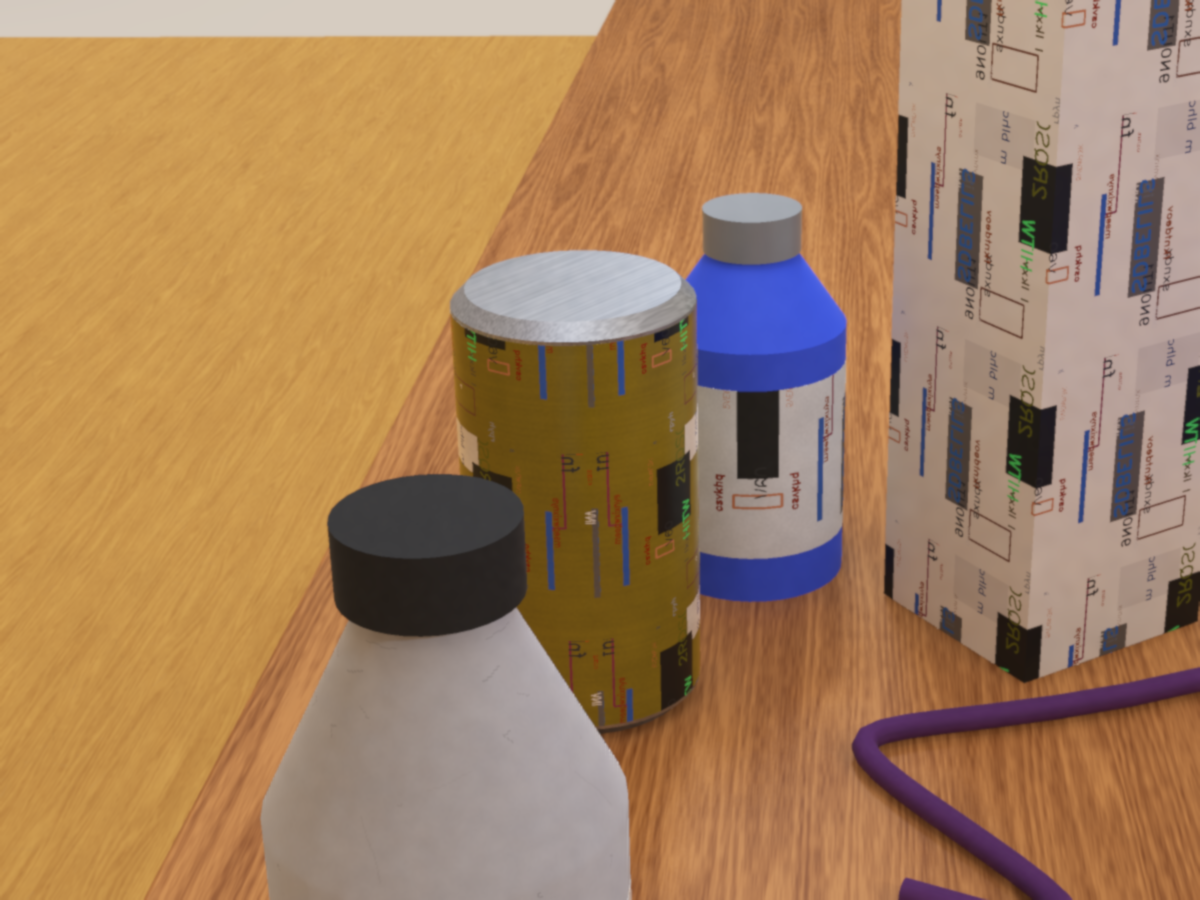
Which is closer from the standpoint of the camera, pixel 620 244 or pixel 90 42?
pixel 620 244

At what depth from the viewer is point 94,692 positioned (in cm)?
215.1

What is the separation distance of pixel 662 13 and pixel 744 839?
1010 millimetres

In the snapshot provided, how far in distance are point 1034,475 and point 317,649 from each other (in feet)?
0.717

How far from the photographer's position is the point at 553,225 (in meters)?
1.005

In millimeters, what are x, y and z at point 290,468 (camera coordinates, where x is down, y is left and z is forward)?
(24, 399, 2664)

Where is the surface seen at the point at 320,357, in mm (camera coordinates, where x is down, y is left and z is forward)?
(-136, 410, 3028)

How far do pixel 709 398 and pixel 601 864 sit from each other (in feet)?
1.015

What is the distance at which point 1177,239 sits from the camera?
562 mm

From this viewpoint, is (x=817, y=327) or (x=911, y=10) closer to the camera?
(x=911, y=10)

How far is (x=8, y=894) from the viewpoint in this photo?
72.00 inches

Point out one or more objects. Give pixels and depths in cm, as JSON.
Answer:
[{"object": "bottle", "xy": [766, 405], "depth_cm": 61.6}]

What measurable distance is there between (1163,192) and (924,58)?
0.074 metres

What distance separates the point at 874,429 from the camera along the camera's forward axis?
0.764 m

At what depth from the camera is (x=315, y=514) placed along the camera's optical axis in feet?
8.314

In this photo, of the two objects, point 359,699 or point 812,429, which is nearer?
point 359,699

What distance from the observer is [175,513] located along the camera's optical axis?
2.548m

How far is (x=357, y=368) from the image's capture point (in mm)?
2983
